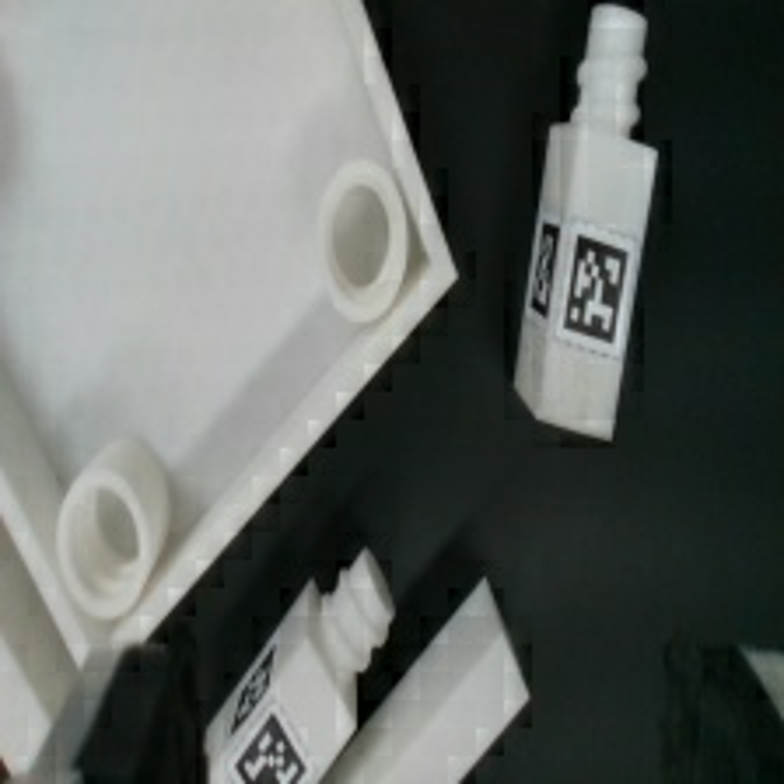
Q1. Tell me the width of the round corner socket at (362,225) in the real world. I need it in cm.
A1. It's about 3.2 cm across.

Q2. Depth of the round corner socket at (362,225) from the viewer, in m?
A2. Roughly 0.220 m.

